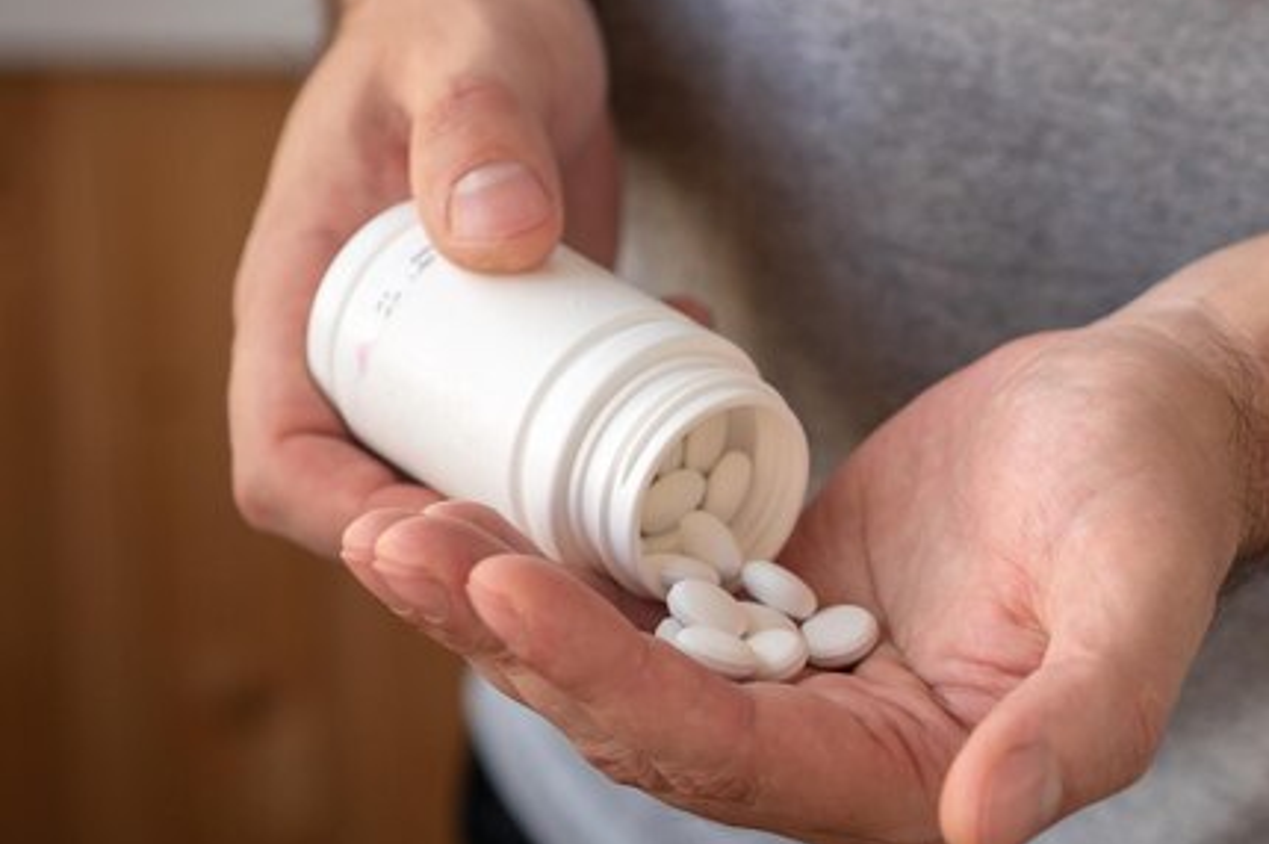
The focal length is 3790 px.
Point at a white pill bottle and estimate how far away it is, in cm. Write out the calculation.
Position in the image: (544, 393)
Opposite edges: (314, 305), (798, 494)
Span in the image = sqrt((798 - 314)^2 + (494 - 305)^2) = 520 px
Real span: about 8.8 cm
Distance = focal length * real span / span in the image = 3790 * 8.8 / 520 = 64.1 cm
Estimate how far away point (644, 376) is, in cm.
63.5
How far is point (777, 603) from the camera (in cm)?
64.3
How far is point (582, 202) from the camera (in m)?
0.73
